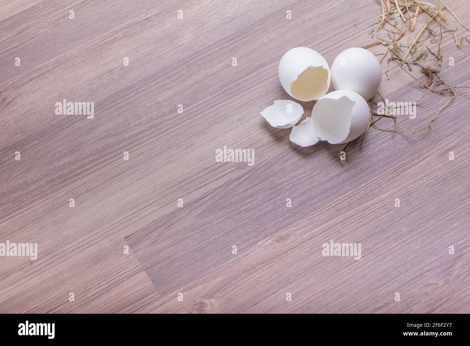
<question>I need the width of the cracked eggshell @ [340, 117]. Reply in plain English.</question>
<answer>For the cracked eggshell @ [340, 117], the width is 44 millimeters.</answer>
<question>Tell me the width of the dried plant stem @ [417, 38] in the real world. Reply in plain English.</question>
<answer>The real width of the dried plant stem @ [417, 38] is roughly 2 millimeters.</answer>
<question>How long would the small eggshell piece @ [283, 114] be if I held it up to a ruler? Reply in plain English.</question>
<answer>The maximum extent of the small eggshell piece @ [283, 114] is roughly 36 millimeters.</answer>
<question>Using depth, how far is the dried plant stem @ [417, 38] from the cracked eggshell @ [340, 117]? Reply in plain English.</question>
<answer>The Euclidean distance from the dried plant stem @ [417, 38] to the cracked eggshell @ [340, 117] measures 122 millimeters.</answer>
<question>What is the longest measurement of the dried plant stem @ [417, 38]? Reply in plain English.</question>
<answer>In real life, the dried plant stem @ [417, 38] is about 58 millimeters long.</answer>
